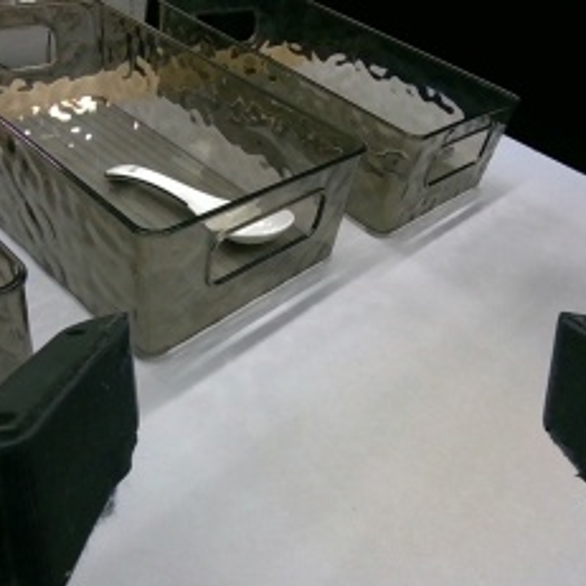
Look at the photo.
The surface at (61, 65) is 3.2 centimetres above the table.
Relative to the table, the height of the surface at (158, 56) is 6.0 centimetres.
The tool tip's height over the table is 12.9 centimetres.
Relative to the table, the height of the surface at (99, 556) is 0.0 centimetres.
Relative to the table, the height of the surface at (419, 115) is 3.2 centimetres.
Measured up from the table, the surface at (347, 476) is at 0.0 centimetres.
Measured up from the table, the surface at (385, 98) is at 3.0 centimetres.
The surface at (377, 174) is 4.3 centimetres above the table.
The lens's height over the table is 20.7 centimetres.
